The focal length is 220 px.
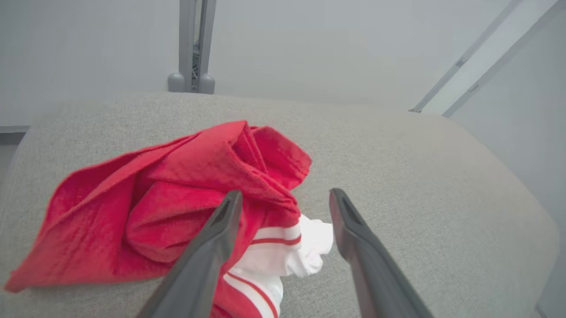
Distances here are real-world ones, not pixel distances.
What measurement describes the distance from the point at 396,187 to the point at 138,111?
351 mm

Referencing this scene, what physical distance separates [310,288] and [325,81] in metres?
0.669

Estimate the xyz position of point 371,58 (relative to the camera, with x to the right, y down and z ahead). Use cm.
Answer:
(28.0, -37.6, 68.0)

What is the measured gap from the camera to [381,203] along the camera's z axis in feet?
0.893

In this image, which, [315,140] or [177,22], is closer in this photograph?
[315,140]

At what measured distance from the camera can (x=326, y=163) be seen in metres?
0.290

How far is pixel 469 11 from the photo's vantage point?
636 millimetres

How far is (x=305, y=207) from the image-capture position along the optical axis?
0.229 m

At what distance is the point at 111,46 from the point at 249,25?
0.297 meters

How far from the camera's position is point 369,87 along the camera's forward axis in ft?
2.531

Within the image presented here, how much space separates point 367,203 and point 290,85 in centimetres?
52.6

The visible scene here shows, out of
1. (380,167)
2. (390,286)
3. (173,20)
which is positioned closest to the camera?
(390,286)

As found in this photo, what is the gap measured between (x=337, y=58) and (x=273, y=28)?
0.726 ft

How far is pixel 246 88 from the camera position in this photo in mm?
631

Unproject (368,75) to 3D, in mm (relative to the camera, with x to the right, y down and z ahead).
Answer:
(288, -343, 731)

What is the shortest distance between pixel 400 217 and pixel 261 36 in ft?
1.686

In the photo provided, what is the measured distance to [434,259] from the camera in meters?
0.241

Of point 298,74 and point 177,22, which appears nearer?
point 177,22

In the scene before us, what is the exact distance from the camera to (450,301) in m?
0.214

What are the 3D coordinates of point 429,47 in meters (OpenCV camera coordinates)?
(0.490, -0.434, 0.710)

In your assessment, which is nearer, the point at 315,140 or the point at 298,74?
the point at 315,140

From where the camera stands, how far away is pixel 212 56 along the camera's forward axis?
0.529m

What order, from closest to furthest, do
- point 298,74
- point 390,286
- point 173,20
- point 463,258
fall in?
point 390,286, point 463,258, point 173,20, point 298,74
